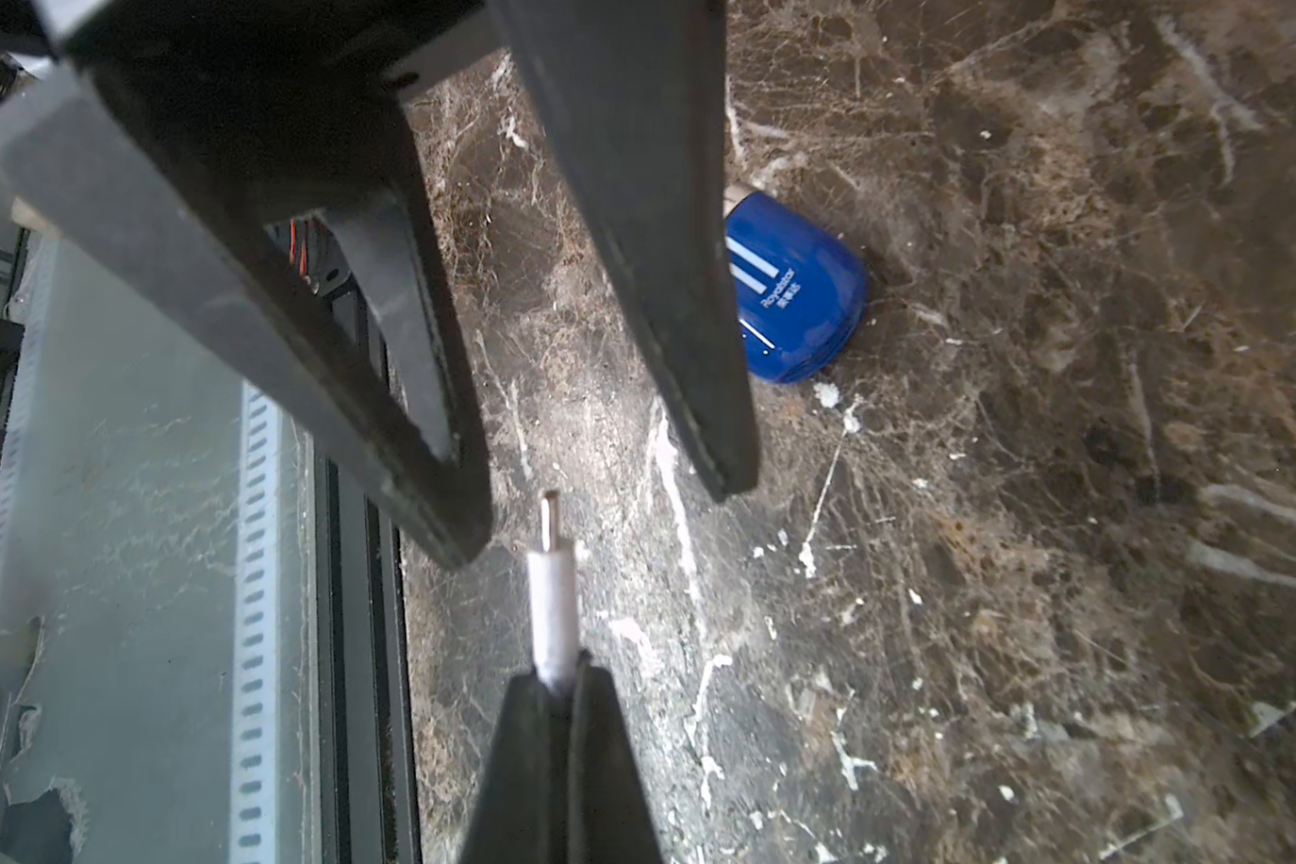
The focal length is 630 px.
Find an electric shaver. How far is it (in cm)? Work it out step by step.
Pixel: (801, 299)
Edges: (788, 207), (815, 374)
Size in pixels = sqrt((815 - 788)**2 + (374 - 207)**2) = 169 px
Real size ~ 5.8 cm
Depth = focal length * real size / size in pixels = 630 * 5.8 / 169 = 21.6 cm
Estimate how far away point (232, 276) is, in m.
0.08
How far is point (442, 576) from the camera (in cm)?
30.7
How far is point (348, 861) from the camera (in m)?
0.29
